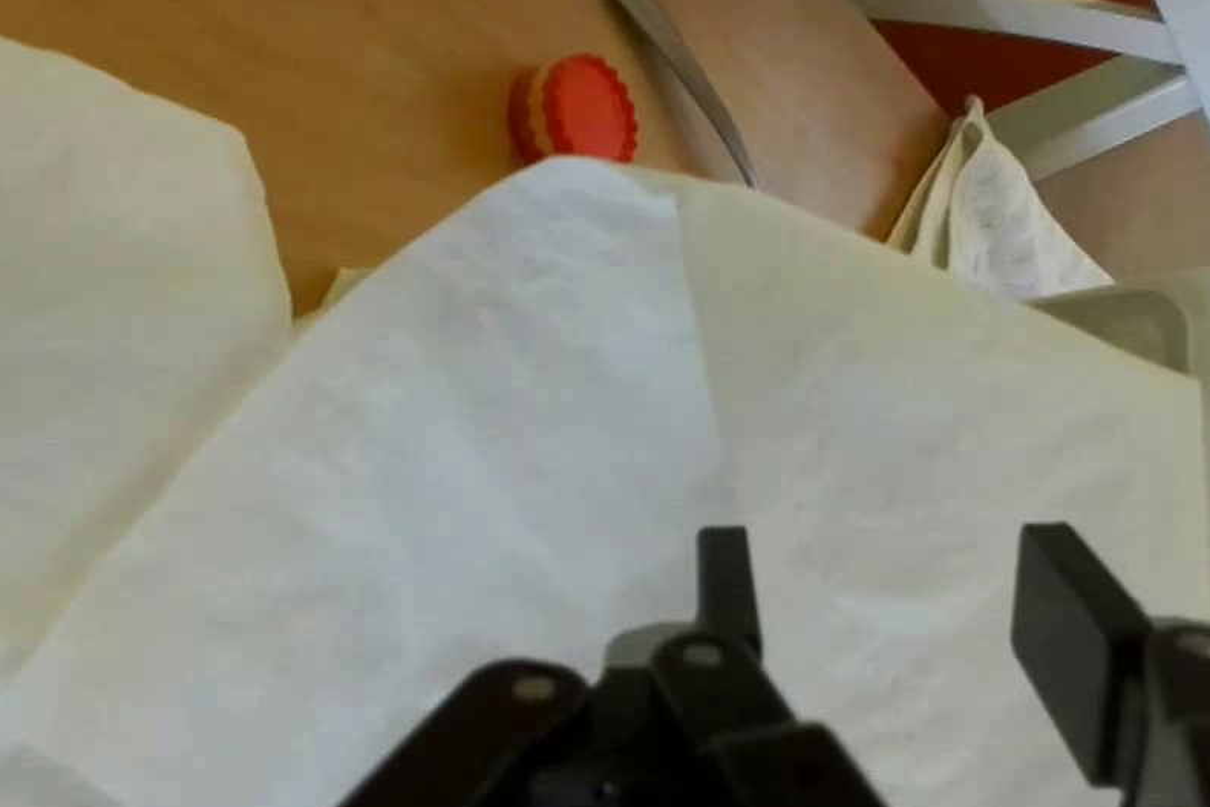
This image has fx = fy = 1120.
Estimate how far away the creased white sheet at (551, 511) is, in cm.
19.5
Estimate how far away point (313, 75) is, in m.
0.24
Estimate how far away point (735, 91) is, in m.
0.37
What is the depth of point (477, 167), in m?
0.27
